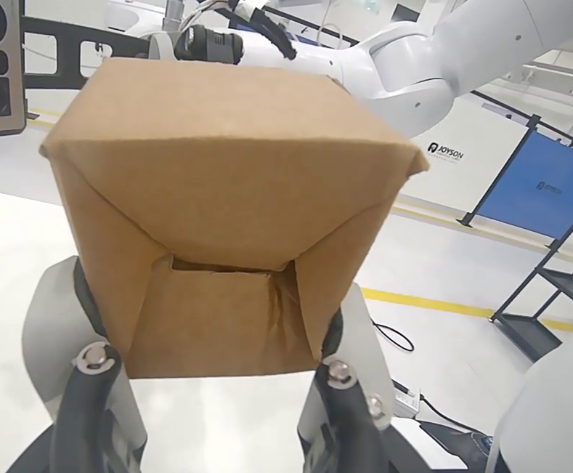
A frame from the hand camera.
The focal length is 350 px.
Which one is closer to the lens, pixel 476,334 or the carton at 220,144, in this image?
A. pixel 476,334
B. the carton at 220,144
B.

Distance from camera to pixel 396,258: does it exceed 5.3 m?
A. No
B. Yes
A.

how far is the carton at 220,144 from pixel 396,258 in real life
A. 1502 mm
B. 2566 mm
B.

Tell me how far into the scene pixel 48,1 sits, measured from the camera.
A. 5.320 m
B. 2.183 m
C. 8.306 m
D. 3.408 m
B.

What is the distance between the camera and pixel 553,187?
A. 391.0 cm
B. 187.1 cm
A.

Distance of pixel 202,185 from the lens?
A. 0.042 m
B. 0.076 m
B.

